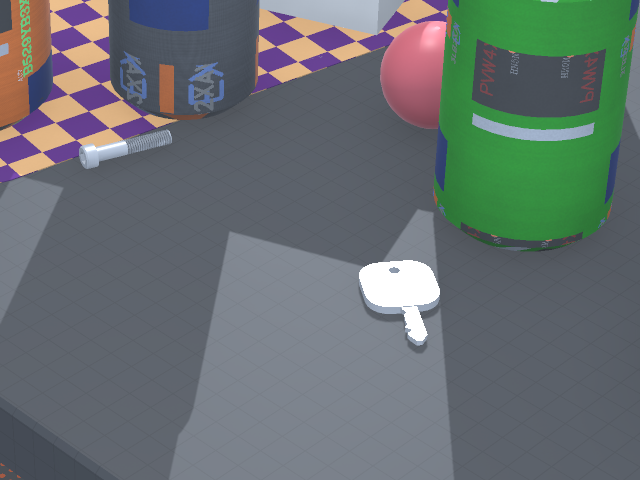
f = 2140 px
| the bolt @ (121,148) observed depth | 828 mm. |
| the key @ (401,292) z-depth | 763 mm. |
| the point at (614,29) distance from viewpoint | 740 mm. |
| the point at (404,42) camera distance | 839 mm. |
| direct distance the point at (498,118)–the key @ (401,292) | 71 mm. |
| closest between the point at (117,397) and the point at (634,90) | The point at (117,397). |
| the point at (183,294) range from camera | 762 mm. |
